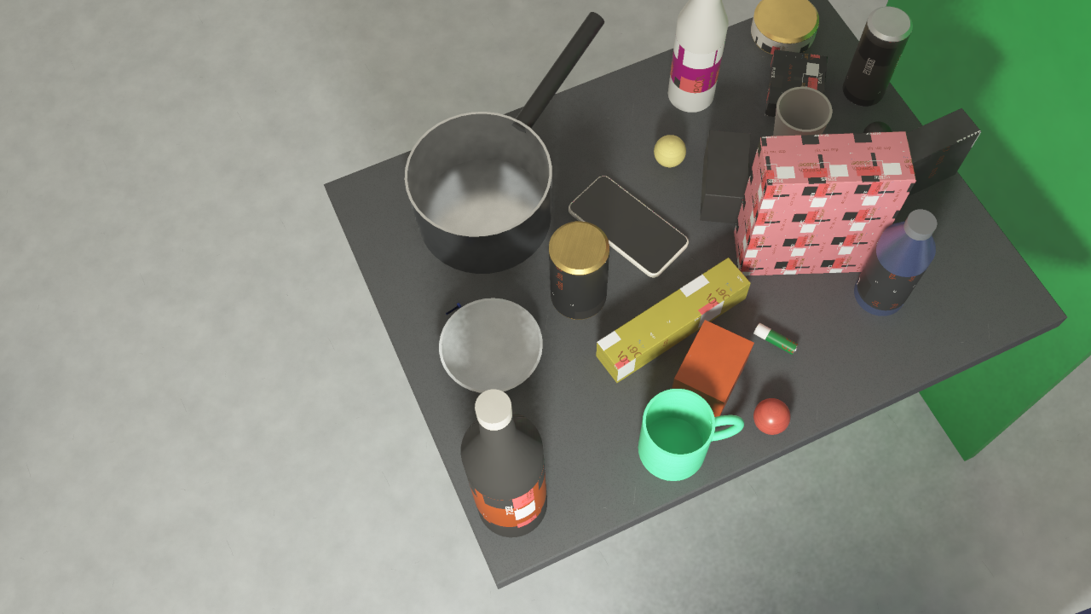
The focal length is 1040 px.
Give me the depth of point <380, 347>. (Unit: feet)
The depth is 6.6 feet.

Give me the depth of the phone @ <629, 226>. (Unit: feet)
The depth is 4.1 feet.

Give me the depth of the box @ <724, 176>. (Unit: feet)
The depth is 4.0 feet.

